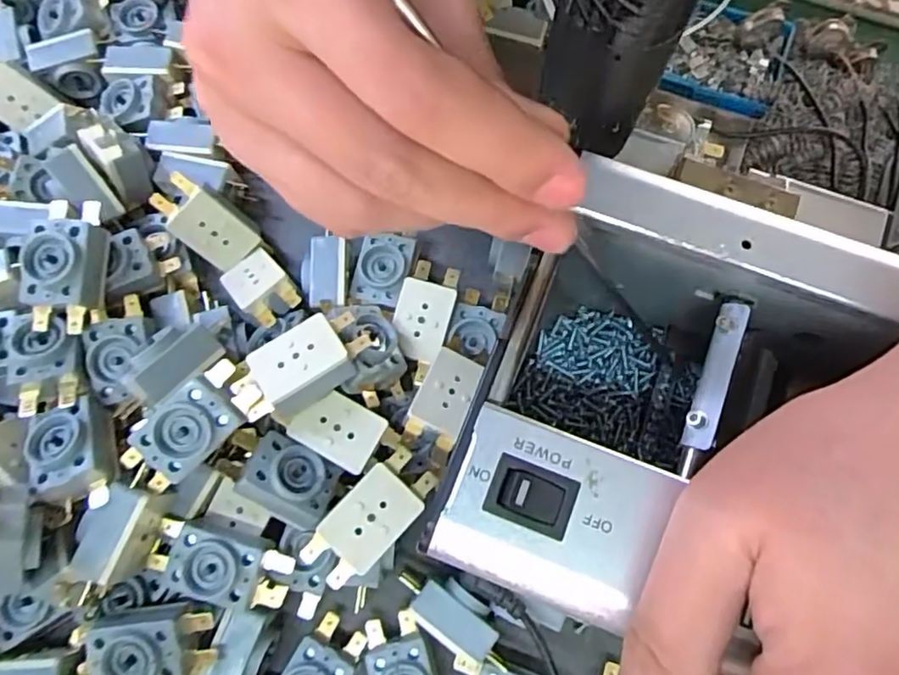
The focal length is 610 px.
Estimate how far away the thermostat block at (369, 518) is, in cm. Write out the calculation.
Endpoints: (413, 491), (327, 584)
True size ≈ 5.2 cm
Size in the image = sqrt((413 - 327)^2 + (584 - 491)^2) = 127 px
Depth = focal length * true size / size in the image = 610 * 5.2 / 127 = 25.0 cm
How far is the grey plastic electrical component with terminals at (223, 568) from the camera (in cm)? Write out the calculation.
Endpoints: (170, 549), (257, 580)
True size ≈ 4.0 cm
Size in the image = sqrt((257 - 170)^2 + (580 - 549)^2) = 92 px
Depth = focal length * true size / size in the image = 610 * 4.0 / 92 = 26.5 cm
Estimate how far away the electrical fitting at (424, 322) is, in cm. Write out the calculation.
Endpoints: (420, 259), (416, 385)
True size ≈ 6.2 cm
Size in the image = sqrt((420 - 416)^2 + (385 - 259)^2) = 126 px
Depth = focal length * true size / size in the image = 610 * 6.2 / 126 = 30.0 cm
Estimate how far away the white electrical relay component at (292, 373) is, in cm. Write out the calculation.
Endpoints: (233, 403), (339, 338)
True size ≈ 5.4 cm
Size in the image = sqrt((339 - 233)^2 + (403 - 338)^2) = 124 px
Depth = focal length * true size / size in the image = 610 * 5.4 / 124 = 26.6 cm
